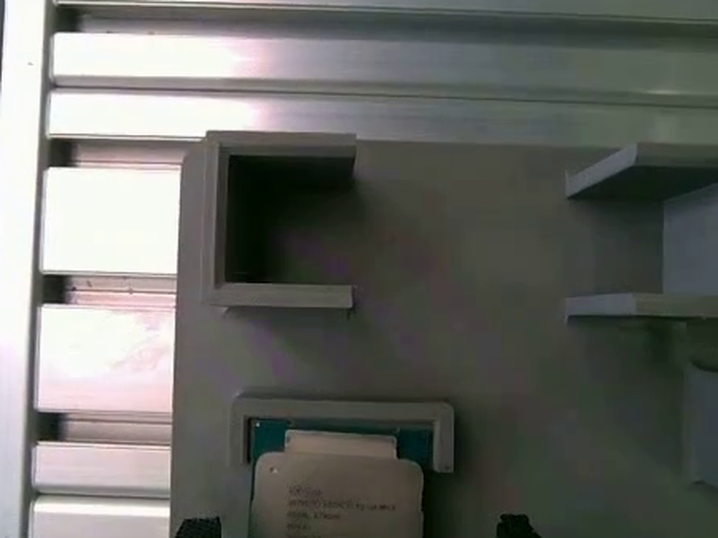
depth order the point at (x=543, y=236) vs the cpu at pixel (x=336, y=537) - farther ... The point at (x=543, y=236).
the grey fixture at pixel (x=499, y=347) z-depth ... 0.176 metres.
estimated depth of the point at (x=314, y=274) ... 0.175 metres.
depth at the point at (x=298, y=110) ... 0.186 metres.
